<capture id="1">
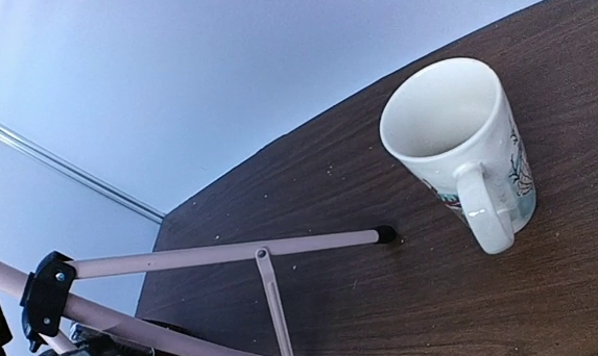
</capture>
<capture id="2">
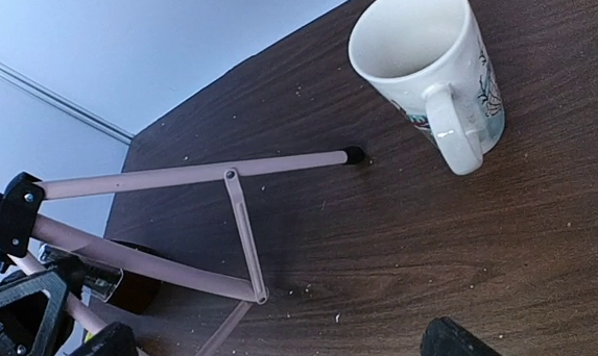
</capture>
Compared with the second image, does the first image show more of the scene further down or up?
up
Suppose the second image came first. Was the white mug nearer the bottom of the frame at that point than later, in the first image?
no
